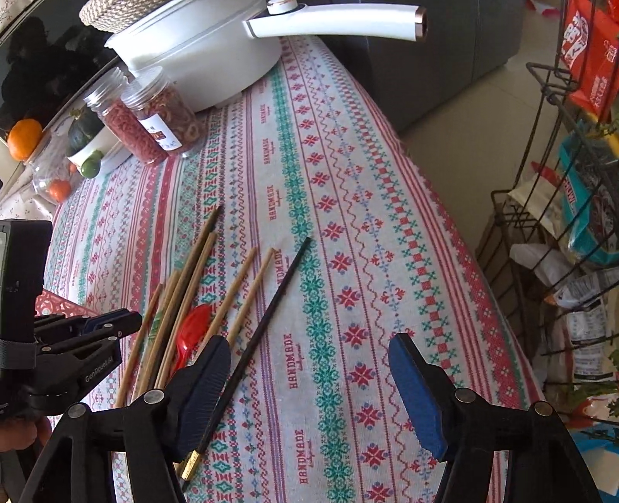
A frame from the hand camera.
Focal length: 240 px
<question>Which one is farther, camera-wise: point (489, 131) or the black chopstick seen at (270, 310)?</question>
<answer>point (489, 131)</answer>
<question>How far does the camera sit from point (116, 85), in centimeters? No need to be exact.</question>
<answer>approximately 22 cm</answer>
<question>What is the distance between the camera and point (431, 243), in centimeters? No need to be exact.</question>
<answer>approximately 20 cm</answer>
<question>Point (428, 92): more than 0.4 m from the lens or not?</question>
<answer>yep</answer>
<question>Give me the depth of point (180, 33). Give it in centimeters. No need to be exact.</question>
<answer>approximately 22 cm</answer>
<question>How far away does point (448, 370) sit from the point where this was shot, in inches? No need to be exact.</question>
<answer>approximately 6 in</answer>
